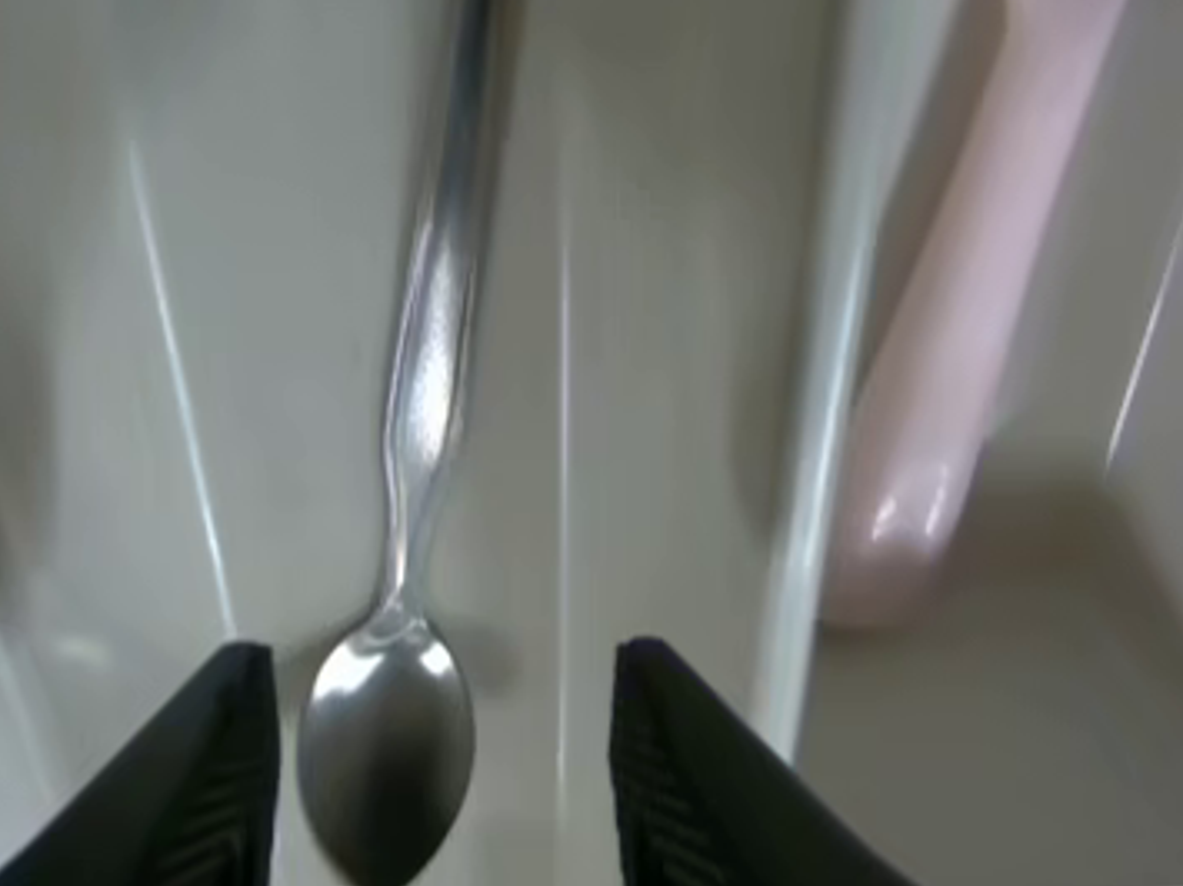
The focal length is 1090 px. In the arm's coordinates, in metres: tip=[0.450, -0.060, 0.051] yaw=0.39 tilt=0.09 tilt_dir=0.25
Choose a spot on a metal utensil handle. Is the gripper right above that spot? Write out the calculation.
Metal utensil handle: pixel (424, 408)
Spot straight below the gripper: (410, 384)
Offset right in the picture ~ 0.002 m
Offset up in the picture ~ -0.003 m
Picture right, in the arm's axes = (cos(yaw), sin(yaw)) = (cos(0.39), sin(0.39)) = (0.925, 0.380)
Picture up, in the arm's axes = (-sin(yaw), cos(yaw)) = (-0.380, 0.925)
Move = offset right * picture right + offset up * picture up = 0.002 * (0.925, 0.380) + (-0.003) * (-0.380, 0.925) = (0.003, -0.002) m
New position = tip + move = (0.450, -0.060) + (0.003, -0.002) = (0.453, -0.062) m
Distance to move = sqrt(0.003**2 + (-0.002)**2) = 0.004 m
Lined up (within 0.02 m)? 0.004 < 0.02, so yes
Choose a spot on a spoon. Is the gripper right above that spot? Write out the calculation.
Spoon: pixel (388, 714)
Spot straight below the gripper: (410, 384)
Offset right in the picture ~ -0.004 m
Offset up in the picture ~ -0.056 m
Picture right, in the arm's axes = (cos(yaw), sin(yaw)) = (cos(0.39), sin(0.39)) = (0.925, 0.380)
Picture up, in the arm's axes = (-sin(yaw), cos(yaw)) = (-0.380, 0.925)
Move = offset right * picture right + offset up * picture up = -0.004 * (0.925, 0.380) + (-0.056) * (-0.380, 0.925) = (0.018, -0.053) m
New position = tip + move = (0.450, -0.060) + (0.018, -0.053) = (0.468, -0.113) m
Distance to move = sqrt(0.018**2 + (-0.053)**2) = 0.056 m
Lined up (within 0.02 m)? 0.056 >= 0.02, so no
